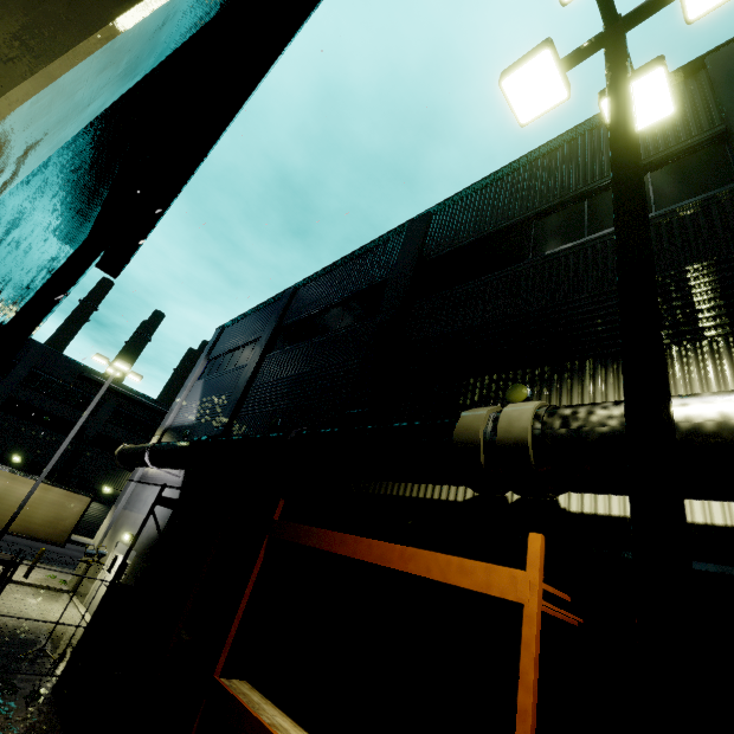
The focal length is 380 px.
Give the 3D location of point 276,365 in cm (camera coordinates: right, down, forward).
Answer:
(-363, -5, 1513)

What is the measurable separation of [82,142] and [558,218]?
29.7 feet

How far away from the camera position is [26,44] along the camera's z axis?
2.09 m

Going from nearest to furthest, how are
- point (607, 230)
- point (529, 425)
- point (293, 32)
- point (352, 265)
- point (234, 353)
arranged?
point (529, 425)
point (293, 32)
point (607, 230)
point (352, 265)
point (234, 353)

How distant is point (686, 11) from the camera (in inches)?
154

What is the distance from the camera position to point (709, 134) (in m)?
7.03

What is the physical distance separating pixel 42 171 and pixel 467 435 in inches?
246

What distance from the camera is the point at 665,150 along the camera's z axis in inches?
296

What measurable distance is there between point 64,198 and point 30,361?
41.4 metres

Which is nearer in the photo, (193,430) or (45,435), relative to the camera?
(193,430)

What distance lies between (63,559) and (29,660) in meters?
19.5

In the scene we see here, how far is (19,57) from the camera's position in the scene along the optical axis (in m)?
2.05

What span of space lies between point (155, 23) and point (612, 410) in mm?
5379

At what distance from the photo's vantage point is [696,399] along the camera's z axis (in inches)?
143

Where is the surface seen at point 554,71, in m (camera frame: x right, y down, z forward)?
(2.29, -3.60, 4.62)

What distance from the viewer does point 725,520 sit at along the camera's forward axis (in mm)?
4161

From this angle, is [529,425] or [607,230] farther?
[607,230]

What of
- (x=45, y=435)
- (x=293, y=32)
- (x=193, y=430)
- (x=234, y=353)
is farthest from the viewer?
(x=45, y=435)

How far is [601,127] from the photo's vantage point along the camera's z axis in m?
9.28

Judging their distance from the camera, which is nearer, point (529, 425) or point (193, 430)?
point (529, 425)

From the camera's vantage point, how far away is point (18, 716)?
7303 mm

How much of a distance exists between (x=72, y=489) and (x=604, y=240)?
2699cm

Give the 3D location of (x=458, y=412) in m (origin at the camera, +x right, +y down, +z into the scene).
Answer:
(1.82, 0.92, 7.52)
